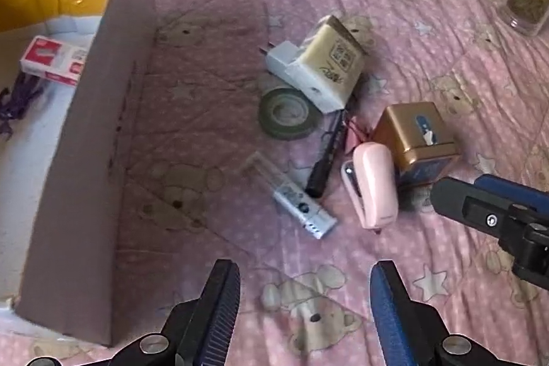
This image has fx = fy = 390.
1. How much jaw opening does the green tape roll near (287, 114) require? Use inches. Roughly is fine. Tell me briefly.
The true width of the green tape roll near (287, 114) is 2 inches.
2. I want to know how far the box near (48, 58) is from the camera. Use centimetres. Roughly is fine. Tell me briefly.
Along the camera's viewing axis, the box near (48, 58) is 29 centimetres out.
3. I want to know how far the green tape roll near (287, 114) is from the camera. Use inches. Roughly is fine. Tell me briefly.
In camera coordinates, the green tape roll near (287, 114) has a depth of 13 inches.
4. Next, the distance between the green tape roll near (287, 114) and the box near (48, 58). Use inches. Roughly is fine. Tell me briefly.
Straight-line distance, the green tape roll near (287, 114) to the box near (48, 58): 9 inches.
